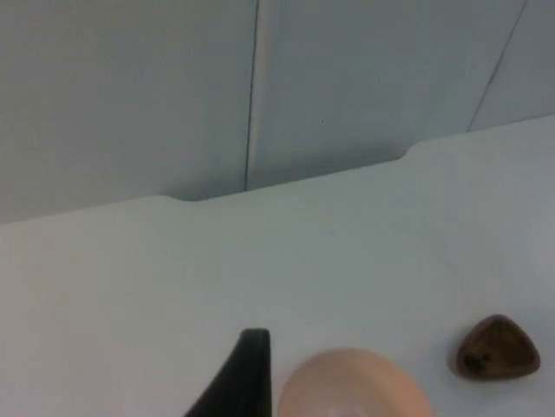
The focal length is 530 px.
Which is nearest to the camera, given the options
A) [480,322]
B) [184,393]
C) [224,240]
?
[184,393]

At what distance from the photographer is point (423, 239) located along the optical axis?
0.728m

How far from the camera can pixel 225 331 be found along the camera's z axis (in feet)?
1.954

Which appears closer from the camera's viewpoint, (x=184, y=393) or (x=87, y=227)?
(x=184, y=393)

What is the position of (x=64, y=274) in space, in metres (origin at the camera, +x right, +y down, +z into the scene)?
(-0.253, 0.065, 0.628)

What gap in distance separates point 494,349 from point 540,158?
1.376 feet

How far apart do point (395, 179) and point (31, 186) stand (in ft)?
1.642

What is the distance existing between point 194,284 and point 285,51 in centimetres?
29.7

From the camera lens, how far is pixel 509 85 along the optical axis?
861 mm

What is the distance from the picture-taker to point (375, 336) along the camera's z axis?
2.005ft

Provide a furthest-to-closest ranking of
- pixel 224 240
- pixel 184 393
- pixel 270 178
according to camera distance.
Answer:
pixel 270 178 → pixel 224 240 → pixel 184 393

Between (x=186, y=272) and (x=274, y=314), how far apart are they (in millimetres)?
120

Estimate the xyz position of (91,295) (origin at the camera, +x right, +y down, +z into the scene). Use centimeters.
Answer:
(-21.6, 8.8, 61.0)

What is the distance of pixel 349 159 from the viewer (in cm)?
83.4

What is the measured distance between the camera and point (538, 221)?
2.549 feet

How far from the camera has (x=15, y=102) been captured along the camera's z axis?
0.546 m

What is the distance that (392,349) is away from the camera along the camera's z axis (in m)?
0.602

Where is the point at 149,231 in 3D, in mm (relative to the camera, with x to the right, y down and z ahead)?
(-169, 17, 686)

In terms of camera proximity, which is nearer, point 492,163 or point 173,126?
point 173,126

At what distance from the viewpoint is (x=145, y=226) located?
27.22 inches

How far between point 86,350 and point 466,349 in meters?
0.408

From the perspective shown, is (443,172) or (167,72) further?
(443,172)

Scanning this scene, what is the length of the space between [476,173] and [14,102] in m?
0.651
